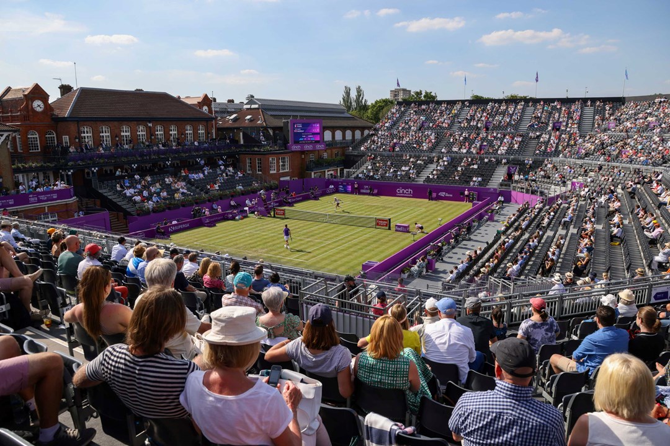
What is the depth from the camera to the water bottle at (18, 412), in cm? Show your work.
Edge pixels: (17, 395), (20, 425)
Actual size across the view ≈ 26.1 cm
Apparent size = √((20 − 17)² + (425 − 395)²) = 30 px
Focal length ≈ 480 px
Depth = focal length × actual size ÷ apparent size = 480 × 26.1 ÷ 30 = 417.6 cm
